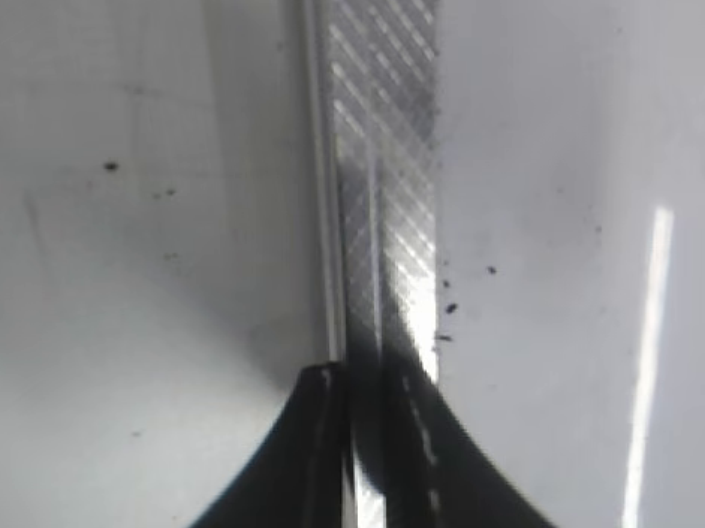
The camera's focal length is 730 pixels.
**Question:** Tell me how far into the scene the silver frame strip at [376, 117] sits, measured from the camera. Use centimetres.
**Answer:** Roughly 10.0 cm.

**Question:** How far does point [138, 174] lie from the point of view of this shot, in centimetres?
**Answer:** The camera is 10.3 cm from point [138, 174].

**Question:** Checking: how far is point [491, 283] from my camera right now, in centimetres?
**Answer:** Roughly 11.7 cm.

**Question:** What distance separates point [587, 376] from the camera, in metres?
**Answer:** It's 0.130 m away.

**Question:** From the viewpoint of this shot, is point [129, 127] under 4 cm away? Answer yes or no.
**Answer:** No.

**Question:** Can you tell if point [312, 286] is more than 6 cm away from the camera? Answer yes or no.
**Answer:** Yes.

